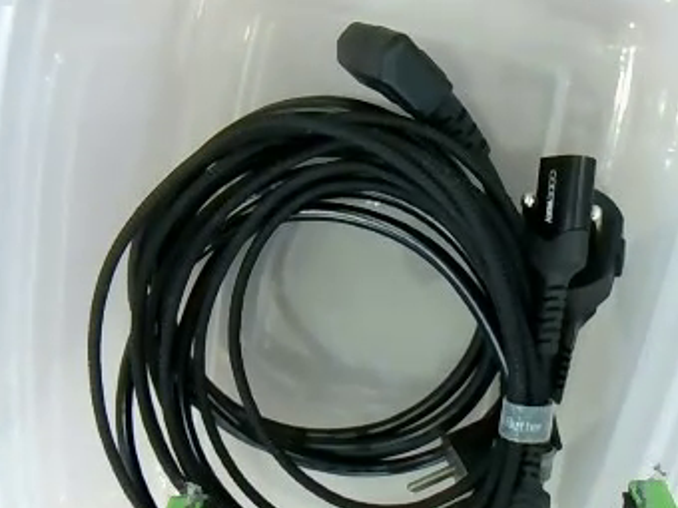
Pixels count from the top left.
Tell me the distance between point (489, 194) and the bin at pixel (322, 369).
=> 0.116 m.
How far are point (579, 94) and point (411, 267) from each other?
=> 0.089 m.
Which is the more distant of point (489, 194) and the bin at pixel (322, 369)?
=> The bin at pixel (322, 369).
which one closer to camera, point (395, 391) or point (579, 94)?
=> Point (579, 94).
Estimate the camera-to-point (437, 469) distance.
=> 0.288 m.
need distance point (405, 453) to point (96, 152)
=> 0.162 m.
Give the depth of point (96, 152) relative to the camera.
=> 0.246 m.
